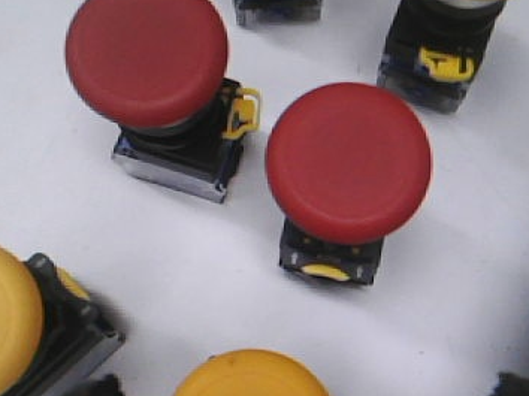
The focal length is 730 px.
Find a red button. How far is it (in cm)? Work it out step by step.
Pixel: (147, 44)
Edges: (66, 51), (226, 51)
Size in the image = 226 - 66 = 160 px
Real size ≈ 3.7 cm
Depth = focal length * real size / size in the image = 730 * 3.7 / 160 = 16.9 cm
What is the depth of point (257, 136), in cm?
24.6
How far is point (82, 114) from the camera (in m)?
0.25
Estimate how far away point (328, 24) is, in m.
0.25
